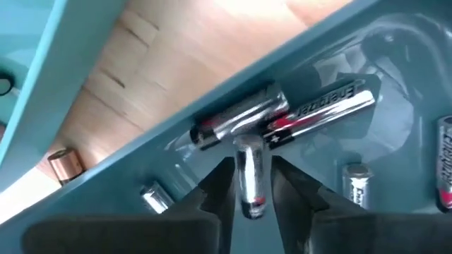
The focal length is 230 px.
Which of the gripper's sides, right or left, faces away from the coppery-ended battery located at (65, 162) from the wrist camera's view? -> Right.
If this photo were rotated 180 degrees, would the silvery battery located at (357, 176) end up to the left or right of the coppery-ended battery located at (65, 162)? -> Left.
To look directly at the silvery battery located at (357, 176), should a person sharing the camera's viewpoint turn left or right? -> Right.
